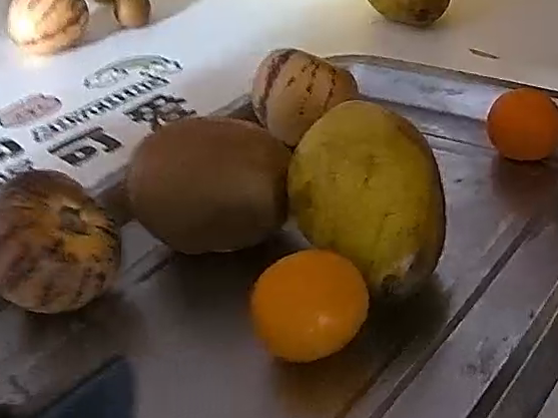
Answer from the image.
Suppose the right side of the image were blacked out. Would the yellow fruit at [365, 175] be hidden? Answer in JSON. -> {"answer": "yes"}
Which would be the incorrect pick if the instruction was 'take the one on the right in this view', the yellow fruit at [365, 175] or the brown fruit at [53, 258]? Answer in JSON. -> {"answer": "the brown fruit"}
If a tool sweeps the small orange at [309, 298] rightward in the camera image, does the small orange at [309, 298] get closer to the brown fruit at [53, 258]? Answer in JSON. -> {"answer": "no"}
